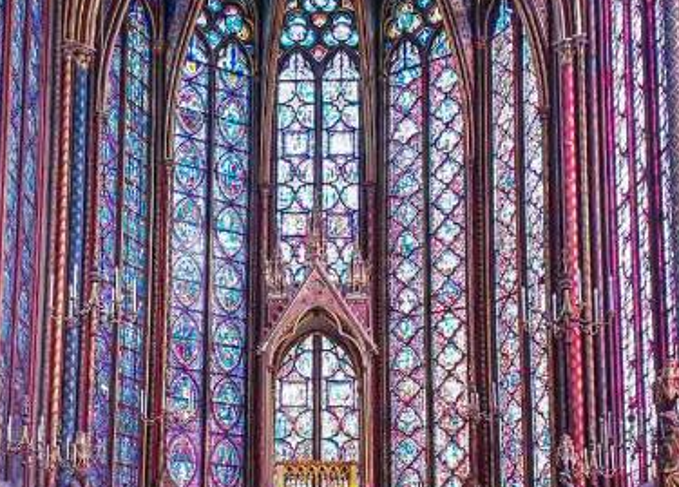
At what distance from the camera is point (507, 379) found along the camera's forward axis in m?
35.0

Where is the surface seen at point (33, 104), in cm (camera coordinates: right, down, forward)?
(-590, -269, 2899)

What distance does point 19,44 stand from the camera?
2734 cm

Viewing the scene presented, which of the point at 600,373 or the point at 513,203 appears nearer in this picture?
the point at 600,373

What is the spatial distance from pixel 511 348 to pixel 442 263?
3.36m

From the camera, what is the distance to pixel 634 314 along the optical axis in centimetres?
2652

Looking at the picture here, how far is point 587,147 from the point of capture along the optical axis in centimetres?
2984

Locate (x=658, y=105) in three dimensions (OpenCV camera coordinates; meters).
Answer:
(5.24, -2.26, 24.80)

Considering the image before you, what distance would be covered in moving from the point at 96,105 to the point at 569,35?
34.1 ft

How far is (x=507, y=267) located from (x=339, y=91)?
7025 mm

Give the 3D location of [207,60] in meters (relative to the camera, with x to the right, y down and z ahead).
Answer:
(-3.40, -4.70, 38.66)

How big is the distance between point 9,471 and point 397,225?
14815 millimetres

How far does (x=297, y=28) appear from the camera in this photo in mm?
39508

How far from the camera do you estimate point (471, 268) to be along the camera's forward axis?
36.4 metres

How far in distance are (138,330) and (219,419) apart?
303 centimetres

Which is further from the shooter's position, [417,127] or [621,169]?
[417,127]

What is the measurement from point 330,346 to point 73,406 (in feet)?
25.3

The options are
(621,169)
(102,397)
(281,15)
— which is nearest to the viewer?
(621,169)

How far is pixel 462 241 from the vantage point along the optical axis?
122 ft

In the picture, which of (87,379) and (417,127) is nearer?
(87,379)

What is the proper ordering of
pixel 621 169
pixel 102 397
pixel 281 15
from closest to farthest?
pixel 621 169, pixel 102 397, pixel 281 15

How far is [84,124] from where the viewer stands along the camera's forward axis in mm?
32332

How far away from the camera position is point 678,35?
74.0 feet
